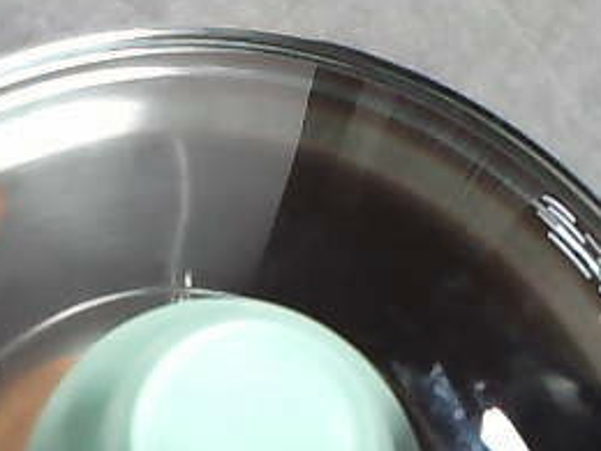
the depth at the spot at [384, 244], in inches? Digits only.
7.2
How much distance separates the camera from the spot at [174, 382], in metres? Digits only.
0.108
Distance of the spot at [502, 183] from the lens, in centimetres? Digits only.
18.0
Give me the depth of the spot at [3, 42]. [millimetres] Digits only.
335
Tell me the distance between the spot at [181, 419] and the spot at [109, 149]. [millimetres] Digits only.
85
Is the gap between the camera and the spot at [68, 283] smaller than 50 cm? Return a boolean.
true
